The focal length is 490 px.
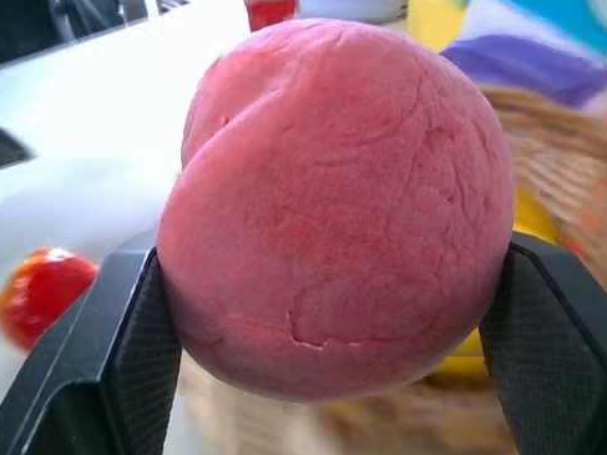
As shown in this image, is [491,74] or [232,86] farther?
[491,74]

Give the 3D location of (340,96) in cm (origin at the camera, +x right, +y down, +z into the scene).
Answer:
(0.6, -2.0, 7.4)

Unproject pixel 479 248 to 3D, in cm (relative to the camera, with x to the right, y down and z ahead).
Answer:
(2.7, 0.3, 7.7)

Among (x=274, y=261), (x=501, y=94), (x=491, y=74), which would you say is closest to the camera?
(x=274, y=261)

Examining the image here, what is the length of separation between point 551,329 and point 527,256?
0.046 feet

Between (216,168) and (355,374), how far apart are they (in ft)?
0.123

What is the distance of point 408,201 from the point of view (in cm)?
7.3

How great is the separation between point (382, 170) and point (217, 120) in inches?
1.14

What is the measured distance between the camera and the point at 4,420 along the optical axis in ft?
0.182

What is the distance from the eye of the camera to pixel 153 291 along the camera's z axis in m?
0.074

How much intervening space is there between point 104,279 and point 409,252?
4.6 cm

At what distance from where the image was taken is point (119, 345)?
0.063 meters

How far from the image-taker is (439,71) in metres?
0.079

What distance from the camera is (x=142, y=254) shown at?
0.078m

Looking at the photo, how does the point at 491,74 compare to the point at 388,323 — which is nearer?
the point at 388,323

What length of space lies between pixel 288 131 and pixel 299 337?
0.030 m

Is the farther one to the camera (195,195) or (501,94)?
(501,94)

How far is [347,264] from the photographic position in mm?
72

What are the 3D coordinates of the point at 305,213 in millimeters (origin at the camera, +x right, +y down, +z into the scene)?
(0, -2, 71)

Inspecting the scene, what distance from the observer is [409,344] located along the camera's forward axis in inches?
2.97

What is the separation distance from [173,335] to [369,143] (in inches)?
1.74

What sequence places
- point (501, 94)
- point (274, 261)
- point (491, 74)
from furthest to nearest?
1. point (491, 74)
2. point (501, 94)
3. point (274, 261)

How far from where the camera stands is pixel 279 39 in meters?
0.083
